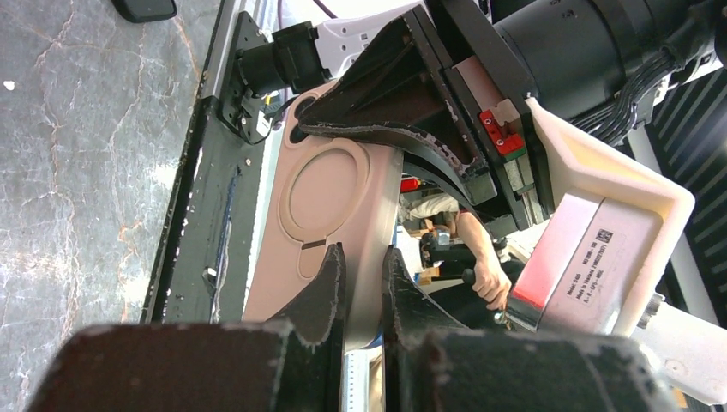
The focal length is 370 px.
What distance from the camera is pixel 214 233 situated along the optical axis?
435 mm

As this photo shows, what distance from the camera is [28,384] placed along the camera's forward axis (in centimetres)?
24.7

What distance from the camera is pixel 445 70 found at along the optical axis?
14.4 cm

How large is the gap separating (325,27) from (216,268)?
0.310m

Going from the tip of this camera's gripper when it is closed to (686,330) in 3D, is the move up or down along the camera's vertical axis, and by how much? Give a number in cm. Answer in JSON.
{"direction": "down", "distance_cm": 1.8}

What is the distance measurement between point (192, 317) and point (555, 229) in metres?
0.386

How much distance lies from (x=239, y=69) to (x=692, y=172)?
4051 mm

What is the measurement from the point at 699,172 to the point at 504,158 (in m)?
4.110

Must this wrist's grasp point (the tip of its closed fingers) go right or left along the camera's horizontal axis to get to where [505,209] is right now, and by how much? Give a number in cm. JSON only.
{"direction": "right", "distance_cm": 5.6}

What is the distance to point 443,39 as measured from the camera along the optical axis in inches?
6.67

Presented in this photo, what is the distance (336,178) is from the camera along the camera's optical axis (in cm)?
17.5

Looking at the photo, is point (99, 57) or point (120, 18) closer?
point (99, 57)

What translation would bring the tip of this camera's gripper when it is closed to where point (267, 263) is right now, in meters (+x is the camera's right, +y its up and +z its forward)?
(-0.045, -0.007, 0.021)

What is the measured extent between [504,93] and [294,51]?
40.4 centimetres

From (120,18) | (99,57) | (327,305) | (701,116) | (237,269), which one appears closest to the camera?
(327,305)

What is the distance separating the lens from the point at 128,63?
13.98 inches

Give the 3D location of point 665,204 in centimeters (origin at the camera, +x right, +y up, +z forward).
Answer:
(7.0, 0.1, 8.7)

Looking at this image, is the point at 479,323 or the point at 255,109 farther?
the point at 479,323

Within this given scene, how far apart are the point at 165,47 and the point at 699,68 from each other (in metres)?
0.455

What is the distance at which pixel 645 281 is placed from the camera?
0.280 feet

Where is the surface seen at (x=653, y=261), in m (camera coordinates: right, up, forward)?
(0.066, -0.013, 0.085)

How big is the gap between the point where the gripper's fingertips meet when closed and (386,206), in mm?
22

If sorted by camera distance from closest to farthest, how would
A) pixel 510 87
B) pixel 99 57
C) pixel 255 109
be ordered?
pixel 510 87
pixel 99 57
pixel 255 109

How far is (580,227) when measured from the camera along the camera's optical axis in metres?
0.096

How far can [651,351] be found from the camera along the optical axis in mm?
109

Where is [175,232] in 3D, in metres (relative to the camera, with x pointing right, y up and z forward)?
(-0.202, -0.026, 0.383)

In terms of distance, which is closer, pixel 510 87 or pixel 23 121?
pixel 510 87
